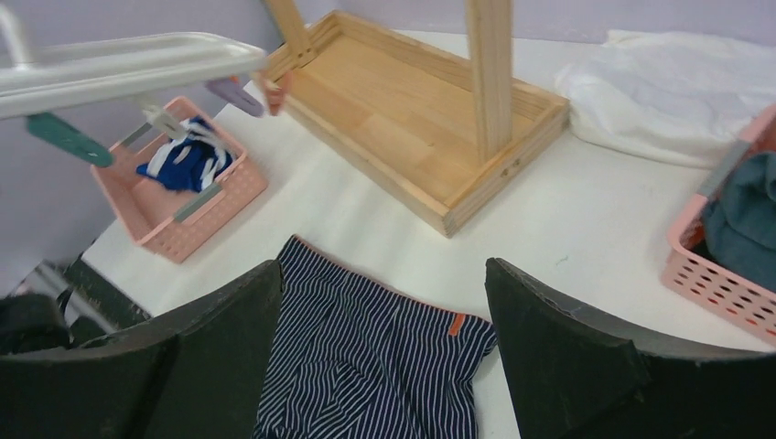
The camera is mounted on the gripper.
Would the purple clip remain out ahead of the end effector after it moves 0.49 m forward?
No

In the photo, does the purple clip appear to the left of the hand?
Yes

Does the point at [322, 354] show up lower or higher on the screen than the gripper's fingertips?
Lower

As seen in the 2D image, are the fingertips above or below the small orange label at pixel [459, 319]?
Above

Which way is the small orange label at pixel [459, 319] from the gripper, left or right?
Right

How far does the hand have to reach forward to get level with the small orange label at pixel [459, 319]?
0.107 m

